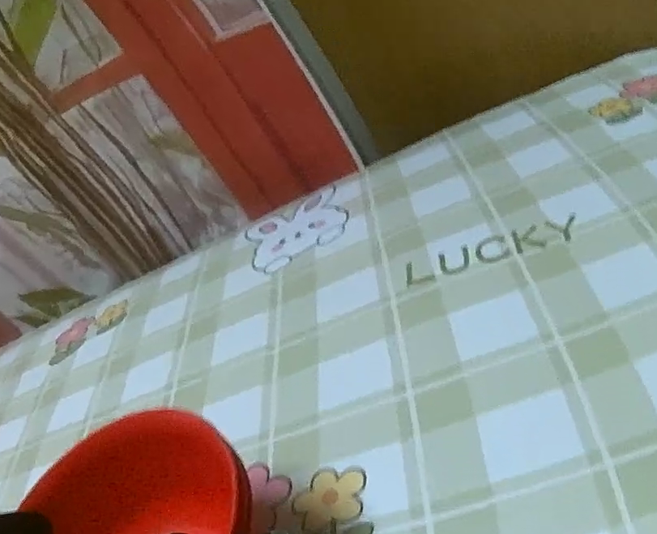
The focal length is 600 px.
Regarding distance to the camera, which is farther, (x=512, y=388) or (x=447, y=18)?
(x=447, y=18)

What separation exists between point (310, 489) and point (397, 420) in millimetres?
44

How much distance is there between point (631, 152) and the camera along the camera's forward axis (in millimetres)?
312

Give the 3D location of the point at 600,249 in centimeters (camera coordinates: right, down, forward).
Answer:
(12.7, -1.3, 26.2)

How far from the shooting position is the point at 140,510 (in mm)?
196

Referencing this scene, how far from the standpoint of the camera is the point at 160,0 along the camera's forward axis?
0.406 metres

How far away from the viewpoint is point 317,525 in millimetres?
211

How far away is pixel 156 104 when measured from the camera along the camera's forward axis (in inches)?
17.65

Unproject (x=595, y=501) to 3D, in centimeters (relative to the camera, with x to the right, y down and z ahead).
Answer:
(8.9, 6.9, 17.1)

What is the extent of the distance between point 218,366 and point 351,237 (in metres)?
0.112

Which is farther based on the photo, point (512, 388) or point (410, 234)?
point (410, 234)

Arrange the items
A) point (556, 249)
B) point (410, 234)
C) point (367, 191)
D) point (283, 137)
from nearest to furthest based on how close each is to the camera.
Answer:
point (556, 249)
point (410, 234)
point (367, 191)
point (283, 137)

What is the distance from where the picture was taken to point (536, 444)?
0.199 metres

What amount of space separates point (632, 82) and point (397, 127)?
0.629 ft

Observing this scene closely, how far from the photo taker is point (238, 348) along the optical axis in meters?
0.330

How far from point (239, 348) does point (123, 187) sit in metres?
0.238

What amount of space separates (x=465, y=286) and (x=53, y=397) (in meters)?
0.289

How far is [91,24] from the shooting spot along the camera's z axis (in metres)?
0.409

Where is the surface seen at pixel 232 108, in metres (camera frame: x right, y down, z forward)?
(-0.070, -0.125, 0.456)

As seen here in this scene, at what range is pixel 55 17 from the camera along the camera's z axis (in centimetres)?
40.1

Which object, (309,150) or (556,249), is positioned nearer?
(556,249)

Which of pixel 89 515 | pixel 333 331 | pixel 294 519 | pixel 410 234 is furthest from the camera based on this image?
pixel 410 234

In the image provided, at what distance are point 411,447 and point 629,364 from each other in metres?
0.092
